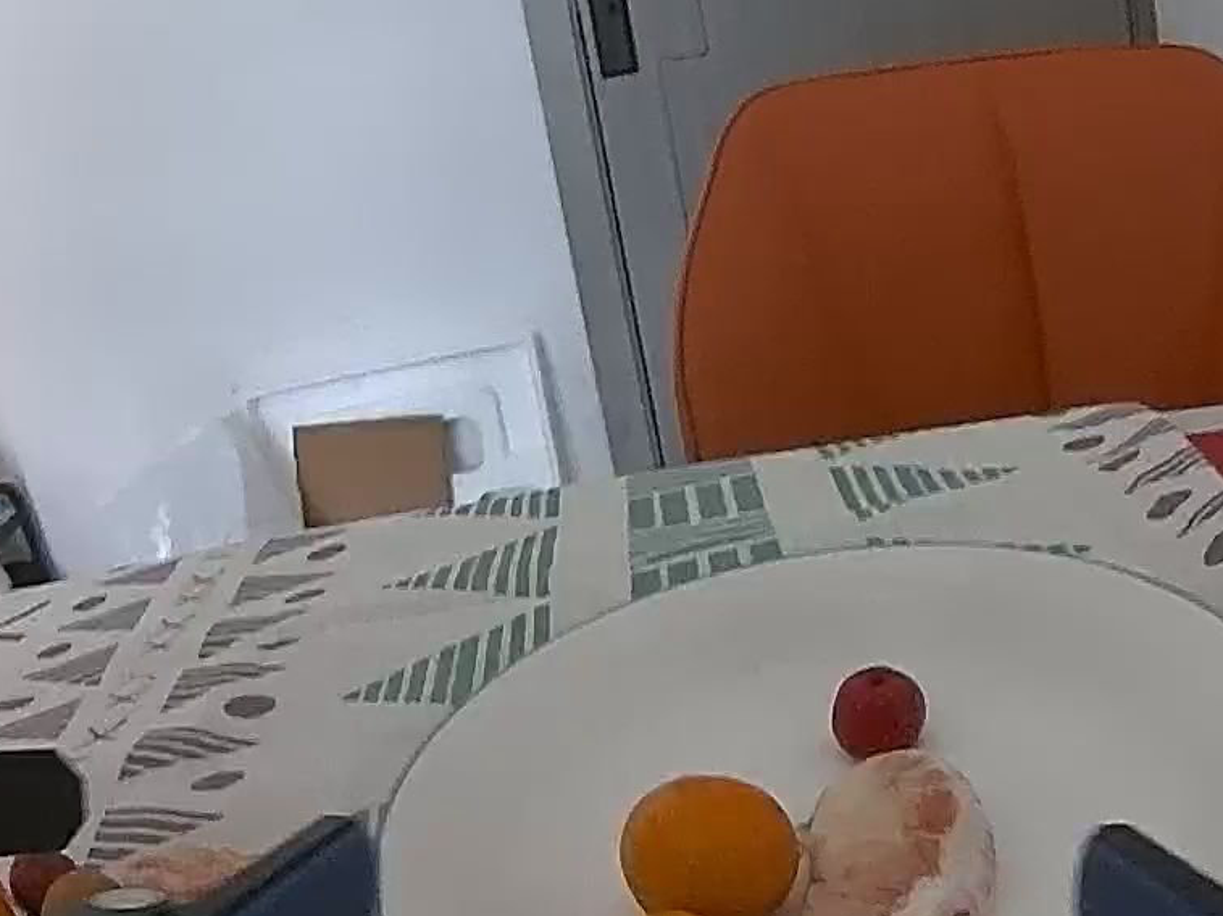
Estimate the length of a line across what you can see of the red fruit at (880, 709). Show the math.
True size ≈ 2.5 cm
Opposite edges: (831, 722), (925, 698)
Apparent size = √((925 - 831)² + (722 - 698)²) = 97 px
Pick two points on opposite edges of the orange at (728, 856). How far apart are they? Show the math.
True size ≈ 3.8 cm
Opposite edges: (623, 826), (795, 876)
Apparent size = √((795 - 623)² + (876 - 826)²) = 179 px
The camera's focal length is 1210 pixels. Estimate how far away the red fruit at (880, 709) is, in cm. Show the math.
Depth = focal length · true size / apparent size = 1210 · 2.5 / 97 = 31.2 cm
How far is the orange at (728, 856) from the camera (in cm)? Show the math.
Depth = focal length · true size / apparent size = 1210 · 3.8 / 179 = 25.7 cm
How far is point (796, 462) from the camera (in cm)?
51.9
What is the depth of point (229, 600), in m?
0.485
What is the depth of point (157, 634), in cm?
46.7
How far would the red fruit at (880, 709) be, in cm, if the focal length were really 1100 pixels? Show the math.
Depth = focal length · true size / apparent size = 1100 · 2.5 / 97 = 28.4 cm
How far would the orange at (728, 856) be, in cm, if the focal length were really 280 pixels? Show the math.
Depth = focal length · true size / apparent size = 280 · 3.8 / 179 = 5.9 cm
